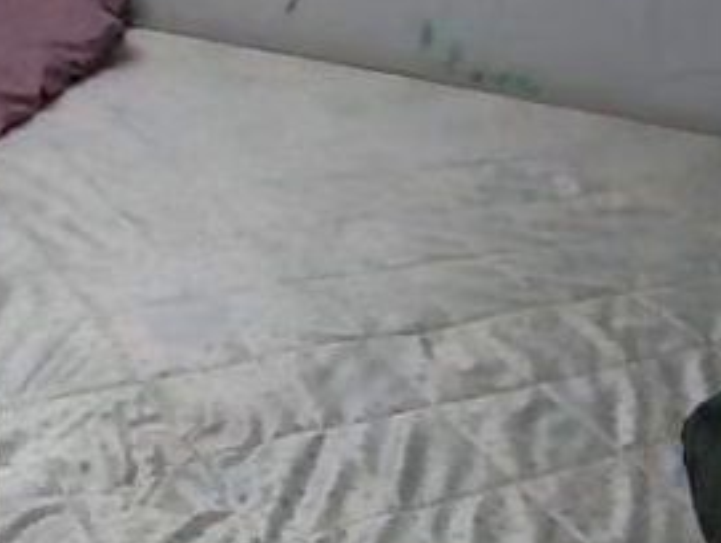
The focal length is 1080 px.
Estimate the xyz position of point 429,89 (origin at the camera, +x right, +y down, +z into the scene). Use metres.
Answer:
(0.085, -0.234, 1.443)

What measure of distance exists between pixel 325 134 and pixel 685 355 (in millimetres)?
511

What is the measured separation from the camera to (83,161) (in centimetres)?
111.9

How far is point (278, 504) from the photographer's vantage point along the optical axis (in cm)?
68.8

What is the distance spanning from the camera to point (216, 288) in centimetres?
92.0

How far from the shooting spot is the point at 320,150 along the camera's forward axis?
3.983ft

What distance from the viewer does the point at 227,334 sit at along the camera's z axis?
861 millimetres

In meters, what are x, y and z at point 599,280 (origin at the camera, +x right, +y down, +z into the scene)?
(0.217, 0.011, 1.023)

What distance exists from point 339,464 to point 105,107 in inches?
26.41

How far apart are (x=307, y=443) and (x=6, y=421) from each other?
0.685ft

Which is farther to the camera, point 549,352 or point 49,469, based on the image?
point 549,352

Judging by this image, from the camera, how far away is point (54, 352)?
31.82 inches

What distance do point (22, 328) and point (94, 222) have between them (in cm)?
19.5

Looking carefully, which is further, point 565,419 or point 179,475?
point 565,419

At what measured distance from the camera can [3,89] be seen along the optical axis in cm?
119.2

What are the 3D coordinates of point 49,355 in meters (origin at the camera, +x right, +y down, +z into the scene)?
(-0.237, 0.064, 0.804)

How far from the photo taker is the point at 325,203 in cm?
109.6

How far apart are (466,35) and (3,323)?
82.3cm

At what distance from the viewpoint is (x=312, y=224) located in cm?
105.0

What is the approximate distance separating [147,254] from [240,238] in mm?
93
